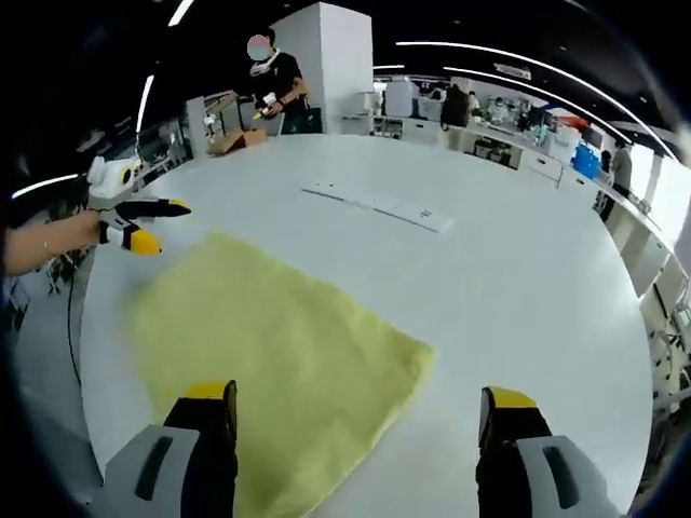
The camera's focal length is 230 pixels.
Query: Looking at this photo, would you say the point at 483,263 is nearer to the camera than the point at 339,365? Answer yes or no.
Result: No.
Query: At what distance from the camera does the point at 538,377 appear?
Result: 14.7 cm.
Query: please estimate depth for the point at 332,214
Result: 35.2 cm.
